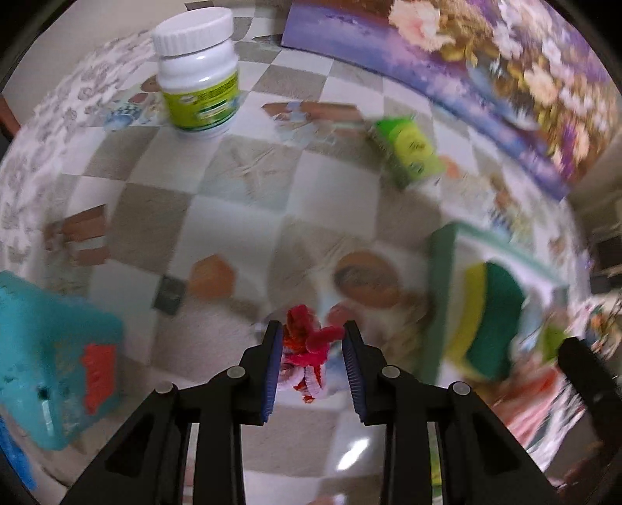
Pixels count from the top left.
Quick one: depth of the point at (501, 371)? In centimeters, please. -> 13.7 centimeters
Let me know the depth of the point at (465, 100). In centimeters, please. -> 21.6 centimeters
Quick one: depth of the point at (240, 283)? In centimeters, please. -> 14.6 centimeters
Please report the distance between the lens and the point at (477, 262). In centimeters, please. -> 18.5 centimeters
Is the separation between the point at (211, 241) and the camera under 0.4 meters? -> Yes
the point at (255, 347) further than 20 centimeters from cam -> No
